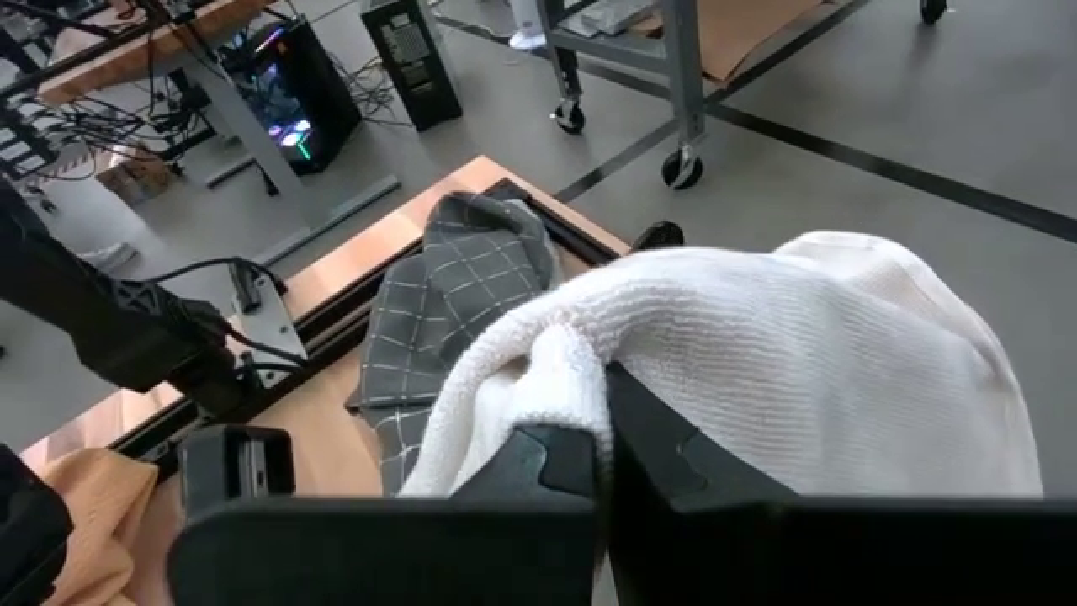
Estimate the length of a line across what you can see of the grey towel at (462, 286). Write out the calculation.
Physical size ≈ 25.6 cm
Edges: (365, 417), (524, 204)
Apparent size = √((524 - 365)² + (417 - 204)²) = 266 px
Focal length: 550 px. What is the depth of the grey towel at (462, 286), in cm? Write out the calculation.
Distance from the camera = focal length · physical size / apparent size = 550 · 25.6 / 266 = 52.9 cm
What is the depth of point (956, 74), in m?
1.698
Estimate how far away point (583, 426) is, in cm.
7.7
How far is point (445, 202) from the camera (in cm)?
53.9
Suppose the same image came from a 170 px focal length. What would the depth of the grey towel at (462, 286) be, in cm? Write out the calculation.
Distance from the camera = focal length · physical size / apparent size = 170 · 25.6 / 266 = 16.4 cm
